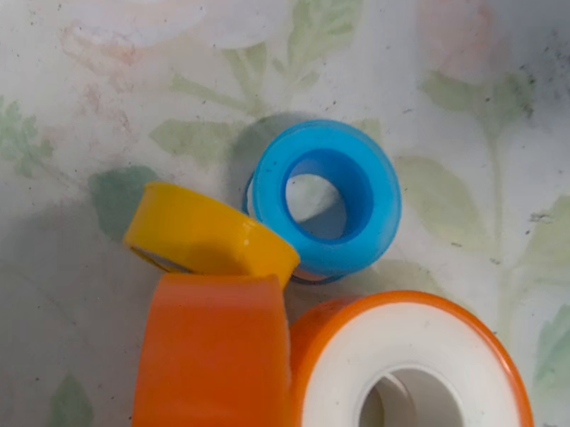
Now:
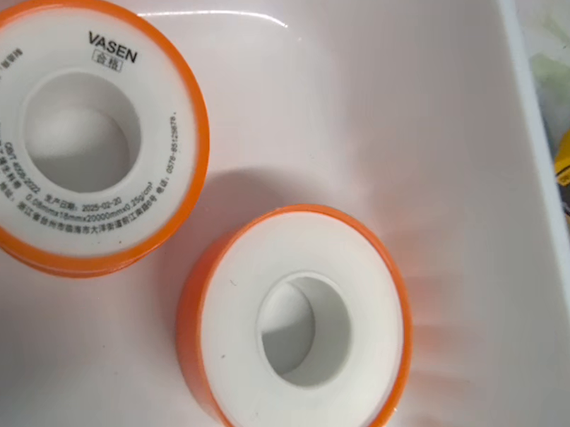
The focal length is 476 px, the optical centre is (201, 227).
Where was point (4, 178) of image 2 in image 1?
out of view
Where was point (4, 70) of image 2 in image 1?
out of view
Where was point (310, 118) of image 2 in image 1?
out of view
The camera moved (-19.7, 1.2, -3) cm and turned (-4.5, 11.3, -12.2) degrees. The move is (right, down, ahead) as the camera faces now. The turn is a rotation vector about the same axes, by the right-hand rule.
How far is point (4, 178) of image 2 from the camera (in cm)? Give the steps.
Match in image 1: out of view, so can't triangulate
Depth by eye ≈ 11.8 cm
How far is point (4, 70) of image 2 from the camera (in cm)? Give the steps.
Match in image 1: out of view, so can't triangulate
Depth by eye ≈ 12.0 cm
